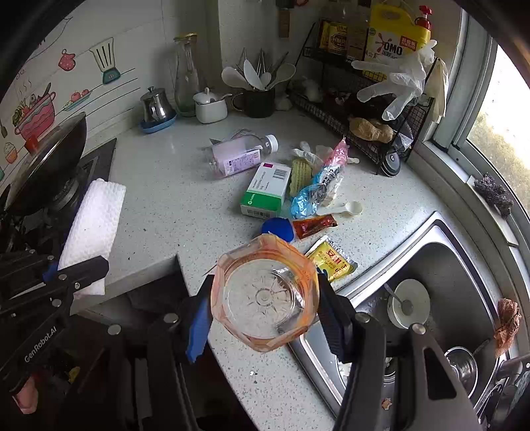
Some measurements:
(1) To drag the blue-and-pink crumpled wrapper across to the yellow sauce sachet near (331, 260), does it go up or down in the image?
(A) down
(B) up
Solution: A
(2) Hey, can you tell me if the green-and-white carton near (268, 190) is wider than 0.04 m?
(A) No
(B) Yes
Solution: B
(3) As seen in the frame, should the green-and-white carton near (268, 190) be carried up or down to reach the yellow sauce sachet near (331, 260)?
(A) down
(B) up
Solution: A
